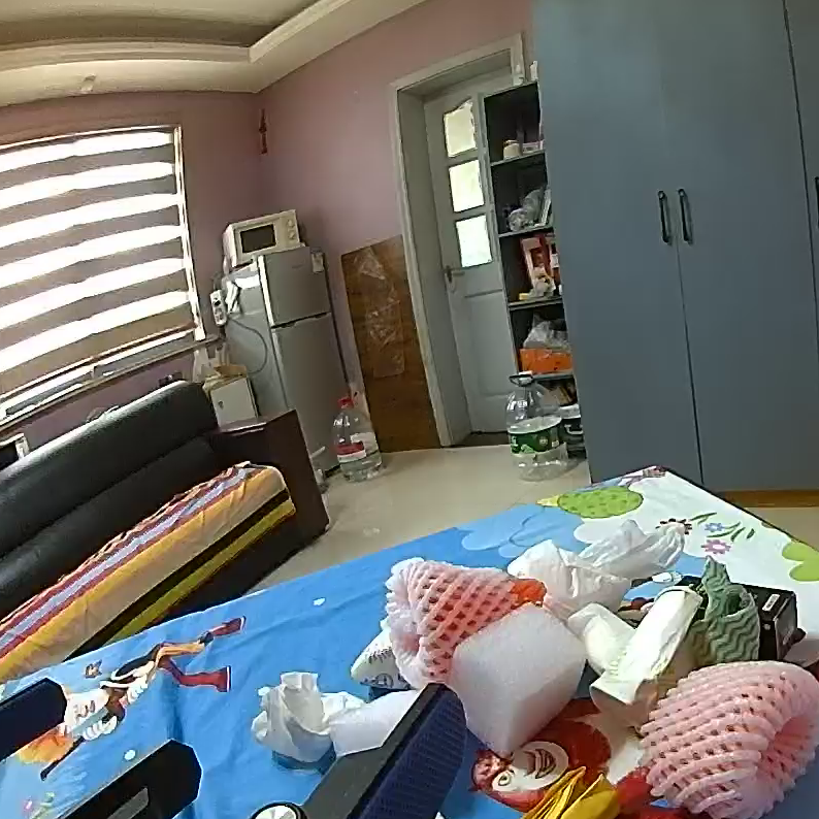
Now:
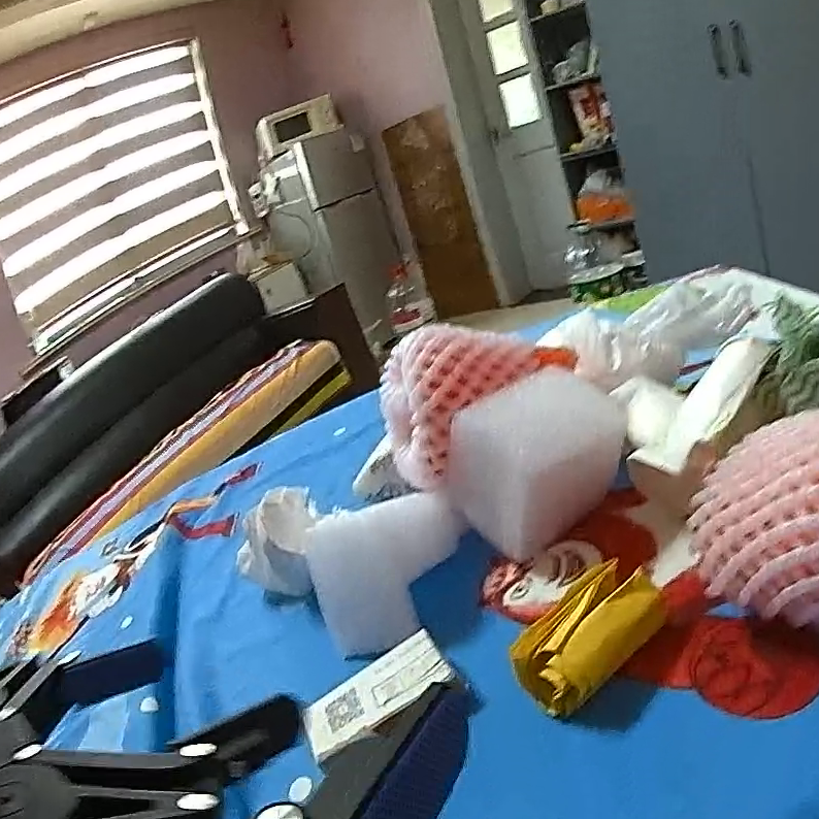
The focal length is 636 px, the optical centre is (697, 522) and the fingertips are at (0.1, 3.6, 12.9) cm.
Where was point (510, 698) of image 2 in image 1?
out of view
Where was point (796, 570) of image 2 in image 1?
[714, 787]
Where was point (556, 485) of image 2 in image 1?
[534, 704]
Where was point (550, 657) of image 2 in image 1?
out of view
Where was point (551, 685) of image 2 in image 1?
out of view
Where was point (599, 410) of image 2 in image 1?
[567, 644]
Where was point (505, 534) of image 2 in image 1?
[495, 740]
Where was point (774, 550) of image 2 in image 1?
[699, 773]
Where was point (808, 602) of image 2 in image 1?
[722, 807]
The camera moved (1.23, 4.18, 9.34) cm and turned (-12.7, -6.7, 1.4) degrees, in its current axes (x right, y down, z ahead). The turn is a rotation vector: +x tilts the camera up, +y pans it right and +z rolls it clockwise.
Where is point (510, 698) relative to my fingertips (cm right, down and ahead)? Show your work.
In image 1: out of view, so can't triangulate
Depth by eye: about 22.5 cm
Right of the camera: about -7.1 cm
Down from the camera: about 6.6 cm
From the fingertips = (right, down, depth) - fingertips = (-7.1, 6.6, 22.5) - (0.1, 3.6, 12.9) = (-7.2, 3.0, 9.6) cm
Between the fingers? no
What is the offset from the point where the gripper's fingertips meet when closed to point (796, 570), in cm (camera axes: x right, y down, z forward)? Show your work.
In image 1: (714, 787)
Lens distortion: too large to triangulate
Depth by eye: about 19.0 cm
Right of the camera = (x - centre x) * depth / focal length = (796 - 697) * 19.0 / 636 = 3.0 cm
Down from the camera = (y - centre y) * depth / focal length = (570 - 522) * 19.0 / 636 = 1.4 cm
From the fingertips = (right, down, depth) - fingertips = (3.0, 1.4, 19.0) - (0.1, 3.6, 12.9) = (2.9, -2.2, 6.1) cm
Between the fingers? no
